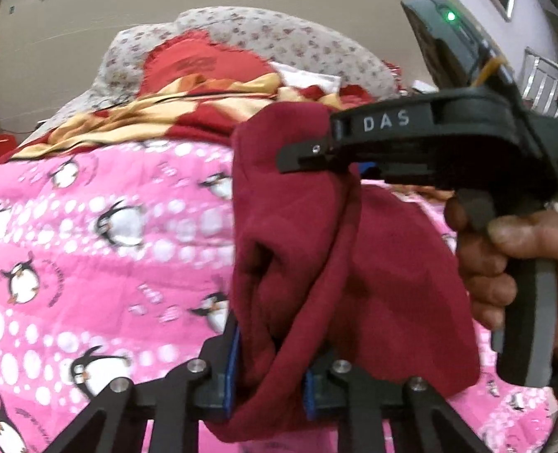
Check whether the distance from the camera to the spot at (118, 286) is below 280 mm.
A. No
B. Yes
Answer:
B.
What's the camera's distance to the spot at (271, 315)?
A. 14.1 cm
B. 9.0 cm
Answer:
B.
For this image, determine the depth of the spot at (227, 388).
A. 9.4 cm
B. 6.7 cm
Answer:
B.
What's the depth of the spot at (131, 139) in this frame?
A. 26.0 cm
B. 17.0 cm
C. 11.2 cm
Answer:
A.
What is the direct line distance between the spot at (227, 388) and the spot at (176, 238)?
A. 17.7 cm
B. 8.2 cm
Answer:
A.
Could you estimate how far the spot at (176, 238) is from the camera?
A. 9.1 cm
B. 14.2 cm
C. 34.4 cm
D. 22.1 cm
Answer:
D.
